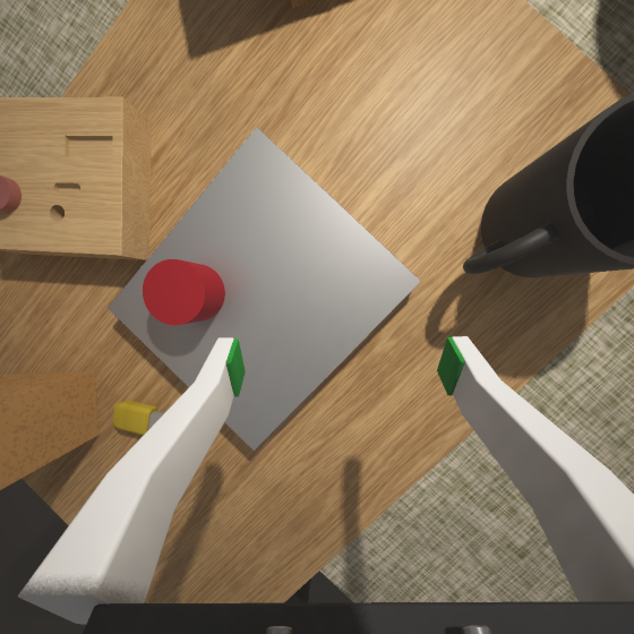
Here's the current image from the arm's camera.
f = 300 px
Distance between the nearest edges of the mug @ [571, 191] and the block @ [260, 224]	2.8 cm
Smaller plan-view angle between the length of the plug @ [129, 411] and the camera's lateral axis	11 deg
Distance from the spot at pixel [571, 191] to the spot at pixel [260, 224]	18.2 cm
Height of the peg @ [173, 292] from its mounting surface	3.3 cm
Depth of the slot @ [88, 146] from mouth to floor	0.3 cm
